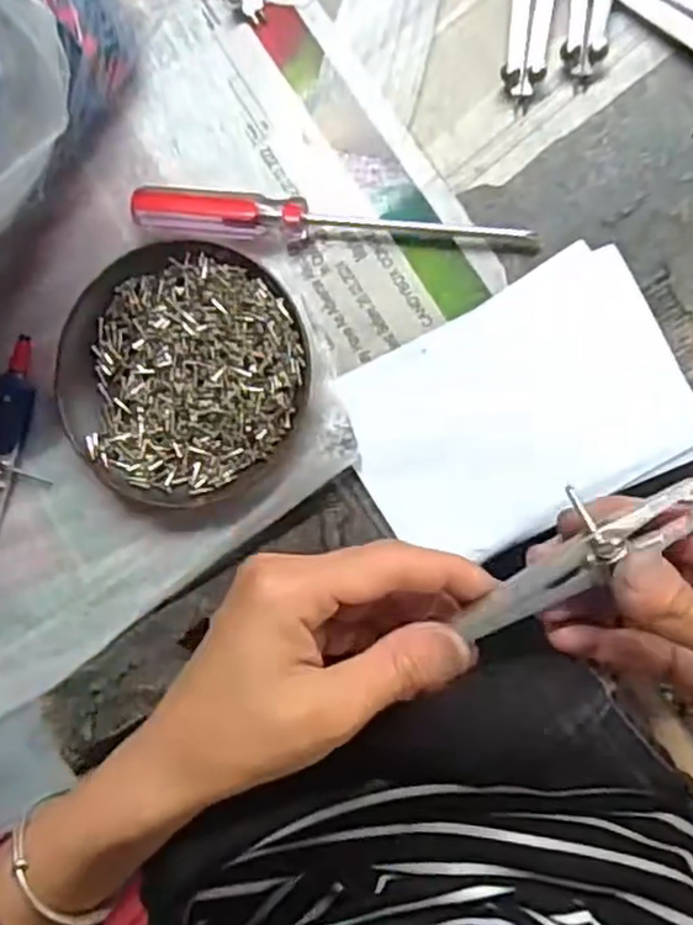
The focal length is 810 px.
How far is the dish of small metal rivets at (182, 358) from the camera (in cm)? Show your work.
Edge pixels: (182, 240), (182, 509)
Real span across the line of sight ≈ 12.3 cm
Apparent span = 509 - 240 = 269 px
Distance = focal length × real span / apparent span = 810 × 12.3 / 269 = 37.0 cm
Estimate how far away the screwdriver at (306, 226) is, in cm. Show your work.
Edge pixels: (128, 205), (537, 241)
Real span across the line of sight ≈ 18.0 cm
Apparent span = √((537 - 128)² + (241 - 205)²) = 411 px
Distance = focal length × real span / apparent span = 810 × 18.0 / 411 = 35.5 cm
